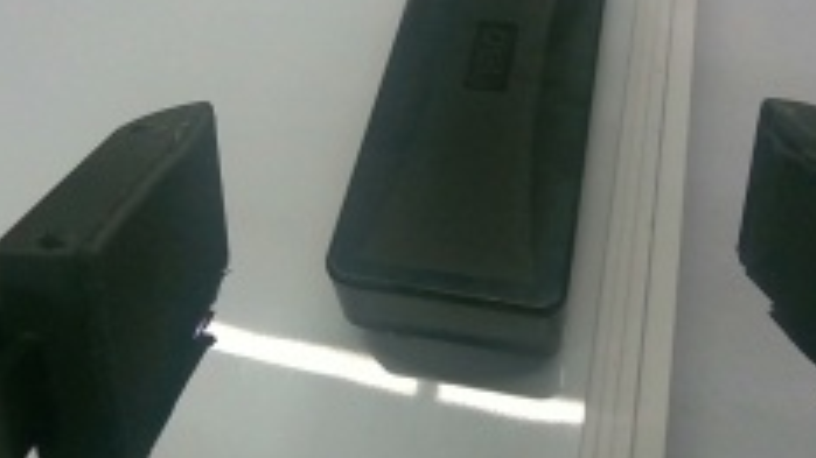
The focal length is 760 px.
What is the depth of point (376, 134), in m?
0.173
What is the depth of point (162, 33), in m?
0.243
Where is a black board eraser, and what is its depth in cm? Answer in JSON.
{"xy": [453, 235], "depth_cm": 15.7}
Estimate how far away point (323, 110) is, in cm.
22.0
